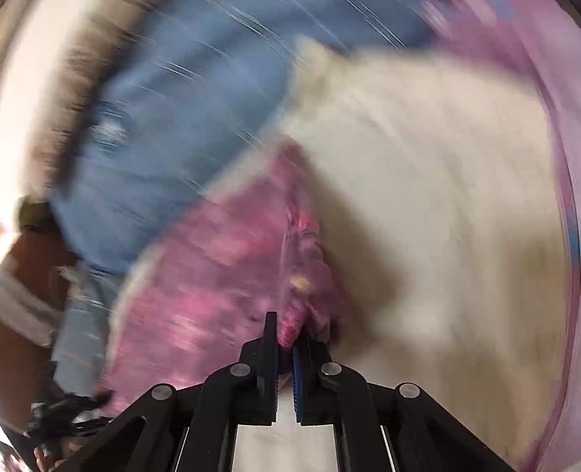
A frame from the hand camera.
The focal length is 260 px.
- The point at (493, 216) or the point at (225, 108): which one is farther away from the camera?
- The point at (225, 108)
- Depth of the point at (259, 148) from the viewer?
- Roughly 434 mm
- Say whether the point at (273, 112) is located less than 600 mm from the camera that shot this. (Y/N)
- Y
